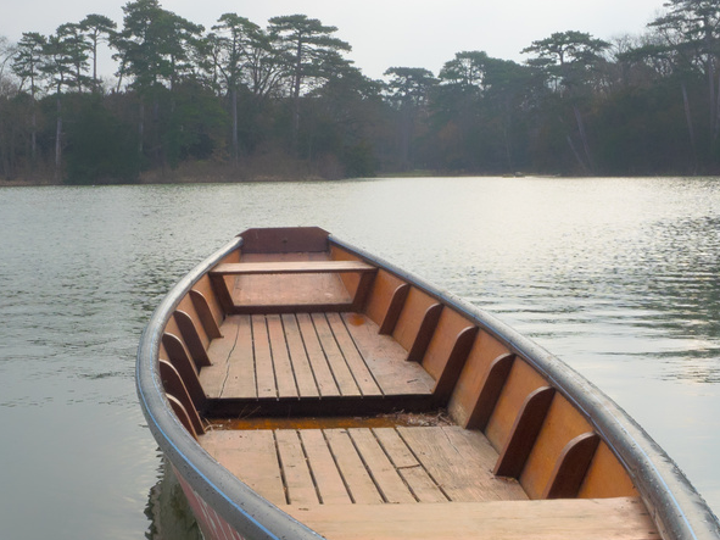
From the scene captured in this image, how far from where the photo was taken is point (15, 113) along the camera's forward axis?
65.4 meters

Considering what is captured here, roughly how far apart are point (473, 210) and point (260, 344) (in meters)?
30.7

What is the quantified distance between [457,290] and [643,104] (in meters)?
63.6

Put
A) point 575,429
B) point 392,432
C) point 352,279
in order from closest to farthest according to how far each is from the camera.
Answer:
1. point 575,429
2. point 392,432
3. point 352,279

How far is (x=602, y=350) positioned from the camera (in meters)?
11.1

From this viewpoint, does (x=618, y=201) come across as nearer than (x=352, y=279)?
No

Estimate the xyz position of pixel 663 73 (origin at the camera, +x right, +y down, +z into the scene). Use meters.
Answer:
(20.75, -13.26, 77.50)

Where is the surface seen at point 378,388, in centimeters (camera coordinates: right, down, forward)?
(10, 68, 599)

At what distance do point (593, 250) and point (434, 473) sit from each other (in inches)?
711

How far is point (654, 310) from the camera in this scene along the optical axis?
13967 millimetres

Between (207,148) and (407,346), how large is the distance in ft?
210

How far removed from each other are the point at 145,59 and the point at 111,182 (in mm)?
8636

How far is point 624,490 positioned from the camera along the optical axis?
355 cm

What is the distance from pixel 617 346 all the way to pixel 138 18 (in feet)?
202

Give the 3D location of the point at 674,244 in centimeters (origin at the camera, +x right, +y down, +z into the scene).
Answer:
(653, -45, 2301)

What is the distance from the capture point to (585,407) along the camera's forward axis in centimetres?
406

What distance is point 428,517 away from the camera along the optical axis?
3193mm

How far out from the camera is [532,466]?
4452mm

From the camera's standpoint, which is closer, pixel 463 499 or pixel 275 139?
pixel 463 499

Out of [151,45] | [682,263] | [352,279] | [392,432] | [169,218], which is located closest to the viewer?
[392,432]

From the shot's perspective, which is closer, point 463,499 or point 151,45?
point 463,499

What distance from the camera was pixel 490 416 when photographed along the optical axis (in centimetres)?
525

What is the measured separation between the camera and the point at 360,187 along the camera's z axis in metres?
63.4
